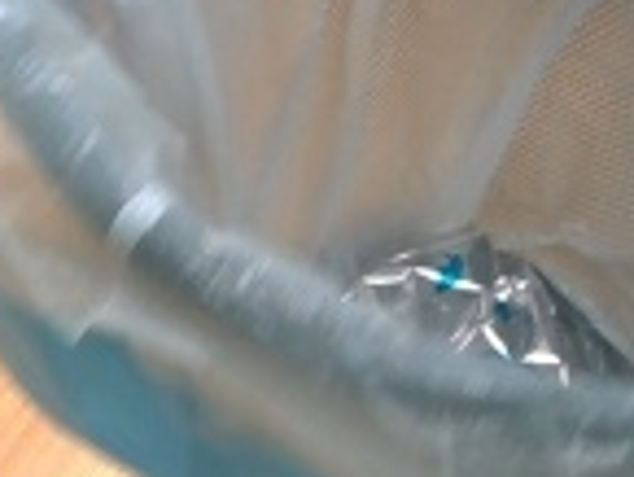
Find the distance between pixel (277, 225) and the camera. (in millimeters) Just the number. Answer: 355
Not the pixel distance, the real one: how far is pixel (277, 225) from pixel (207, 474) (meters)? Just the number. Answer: 0.217
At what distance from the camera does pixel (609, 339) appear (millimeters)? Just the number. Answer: 386
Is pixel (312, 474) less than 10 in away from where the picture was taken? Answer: yes
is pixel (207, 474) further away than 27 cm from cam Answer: no
